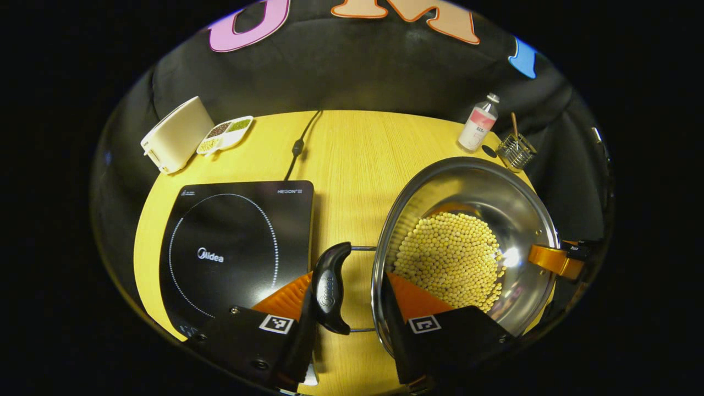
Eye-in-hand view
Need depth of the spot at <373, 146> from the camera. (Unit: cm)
Roughly 34.4 centimetres.

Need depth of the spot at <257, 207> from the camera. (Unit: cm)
Roughly 20.2 centimetres.

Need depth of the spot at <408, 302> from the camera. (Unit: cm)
Roughly 8.8 centimetres.

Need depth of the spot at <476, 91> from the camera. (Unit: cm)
Roughly 30.8 centimetres.

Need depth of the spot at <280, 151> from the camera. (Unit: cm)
Roughly 32.6 centimetres.

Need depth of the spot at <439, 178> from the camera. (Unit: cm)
Roughly 17.0 centimetres.

